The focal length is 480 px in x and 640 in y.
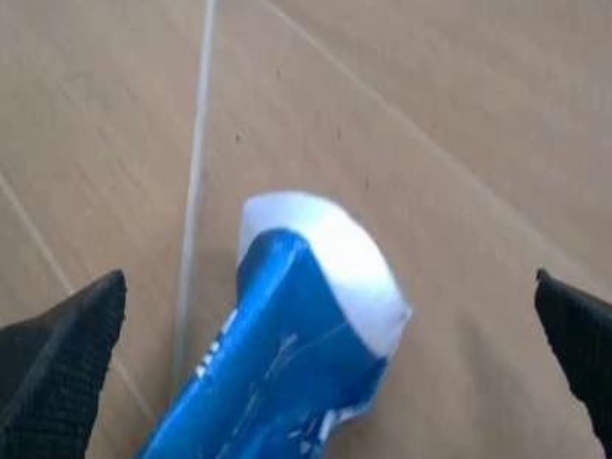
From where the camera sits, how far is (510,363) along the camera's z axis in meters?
0.170

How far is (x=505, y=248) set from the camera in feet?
0.620

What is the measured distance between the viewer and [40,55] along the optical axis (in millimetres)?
239

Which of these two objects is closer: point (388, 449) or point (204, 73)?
point (388, 449)

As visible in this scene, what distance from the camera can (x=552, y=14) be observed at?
24.3cm

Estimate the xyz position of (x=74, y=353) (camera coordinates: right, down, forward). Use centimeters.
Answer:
(-4.6, 1.8, 9.1)

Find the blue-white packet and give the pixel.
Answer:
(254, 439)

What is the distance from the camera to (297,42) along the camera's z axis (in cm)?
23.8

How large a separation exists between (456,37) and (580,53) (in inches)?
2.20

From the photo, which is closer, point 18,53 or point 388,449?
point 388,449

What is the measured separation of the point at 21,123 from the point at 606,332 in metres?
0.237

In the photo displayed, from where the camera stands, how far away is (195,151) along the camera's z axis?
21.1cm

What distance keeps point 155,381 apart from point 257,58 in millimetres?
126

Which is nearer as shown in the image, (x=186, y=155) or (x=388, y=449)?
(x=388, y=449)

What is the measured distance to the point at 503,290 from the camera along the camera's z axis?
18.2 centimetres

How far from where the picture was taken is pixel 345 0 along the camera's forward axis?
0.249m

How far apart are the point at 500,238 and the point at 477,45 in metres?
0.080

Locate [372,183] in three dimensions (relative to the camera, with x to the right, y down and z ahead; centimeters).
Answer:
(2.7, -1.4, 20.2)
